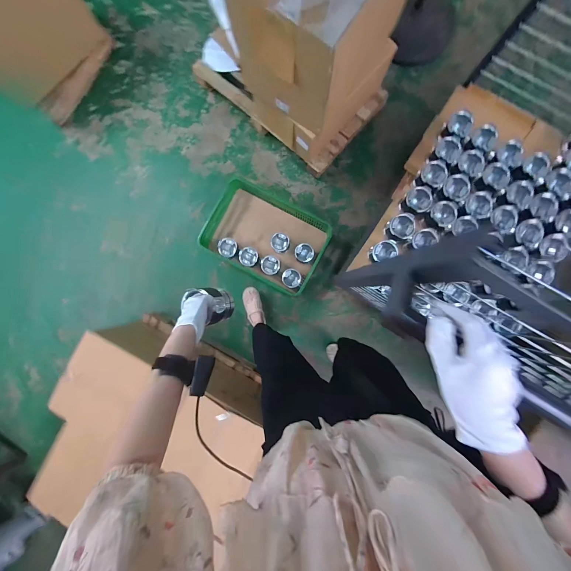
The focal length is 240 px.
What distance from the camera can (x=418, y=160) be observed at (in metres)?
1.017

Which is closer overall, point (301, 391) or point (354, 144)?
point (301, 391)

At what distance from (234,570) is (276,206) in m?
1.381

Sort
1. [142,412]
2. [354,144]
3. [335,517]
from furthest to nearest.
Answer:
[354,144]
[142,412]
[335,517]

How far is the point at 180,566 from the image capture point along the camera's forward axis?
0.227 meters

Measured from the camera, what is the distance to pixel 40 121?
137.2cm

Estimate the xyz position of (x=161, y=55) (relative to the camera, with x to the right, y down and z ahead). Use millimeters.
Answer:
(-745, -1377, 1453)

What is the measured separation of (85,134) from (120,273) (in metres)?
0.835

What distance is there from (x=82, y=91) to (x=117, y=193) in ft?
1.978

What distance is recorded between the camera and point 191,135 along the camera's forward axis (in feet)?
4.650

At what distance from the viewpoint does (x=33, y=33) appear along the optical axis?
1.140 m

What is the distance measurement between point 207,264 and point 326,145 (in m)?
0.925

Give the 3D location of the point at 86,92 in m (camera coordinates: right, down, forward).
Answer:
(-1.156, -1.122, 1.410)

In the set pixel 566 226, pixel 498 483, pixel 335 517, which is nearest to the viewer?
pixel 335 517

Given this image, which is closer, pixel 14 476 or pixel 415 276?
pixel 415 276

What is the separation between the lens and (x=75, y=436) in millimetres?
1065

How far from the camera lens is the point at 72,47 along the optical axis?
4.144 ft

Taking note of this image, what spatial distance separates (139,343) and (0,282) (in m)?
1.300

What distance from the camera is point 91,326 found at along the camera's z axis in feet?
4.913

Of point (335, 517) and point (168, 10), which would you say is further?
point (168, 10)

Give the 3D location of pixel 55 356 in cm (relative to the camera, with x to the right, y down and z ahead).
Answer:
(-138.6, 42.9, 146.5)

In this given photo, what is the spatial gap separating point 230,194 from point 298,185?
1.295ft

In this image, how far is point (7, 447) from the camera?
1435 mm
